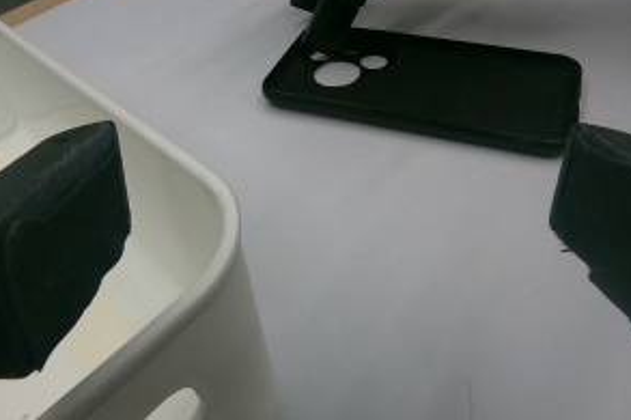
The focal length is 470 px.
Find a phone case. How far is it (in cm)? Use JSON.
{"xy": [489, 95], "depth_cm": 26.0}
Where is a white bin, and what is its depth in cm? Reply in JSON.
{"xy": [160, 358], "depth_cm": 8.2}
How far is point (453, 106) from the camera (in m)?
0.256
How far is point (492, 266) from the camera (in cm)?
18.4
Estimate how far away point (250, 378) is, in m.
0.124
